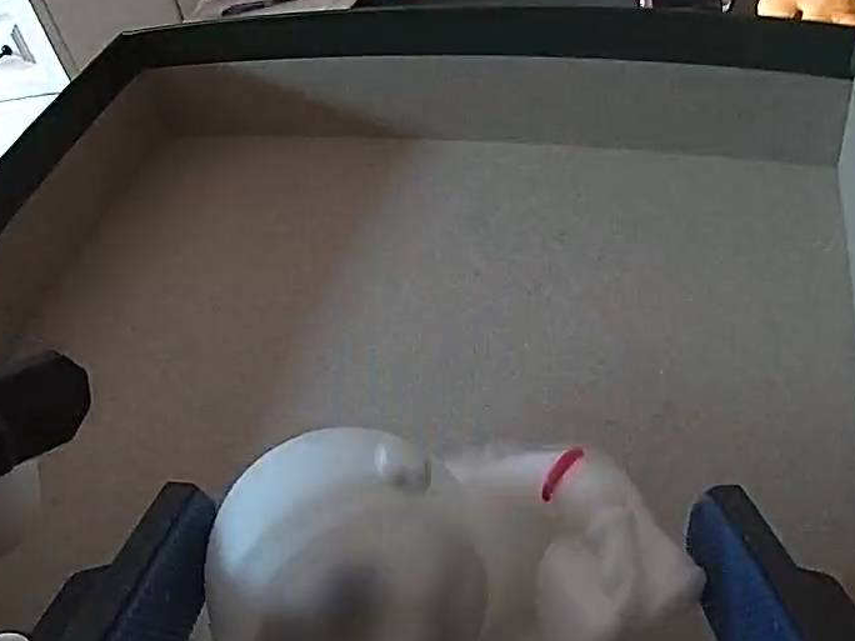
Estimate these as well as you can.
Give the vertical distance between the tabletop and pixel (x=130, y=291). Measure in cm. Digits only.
0.0
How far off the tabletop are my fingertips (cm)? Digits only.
4.6
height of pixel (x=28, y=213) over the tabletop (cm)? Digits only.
3.0
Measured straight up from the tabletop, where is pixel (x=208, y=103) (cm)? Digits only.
1.8
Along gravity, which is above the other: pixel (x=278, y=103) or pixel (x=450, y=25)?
pixel (x=450, y=25)
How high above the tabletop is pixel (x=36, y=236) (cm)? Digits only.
2.2
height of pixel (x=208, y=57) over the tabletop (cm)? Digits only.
3.8
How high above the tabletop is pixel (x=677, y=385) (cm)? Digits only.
0.0
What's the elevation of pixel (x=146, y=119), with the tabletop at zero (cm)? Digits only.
1.8
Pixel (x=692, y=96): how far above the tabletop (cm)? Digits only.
2.4
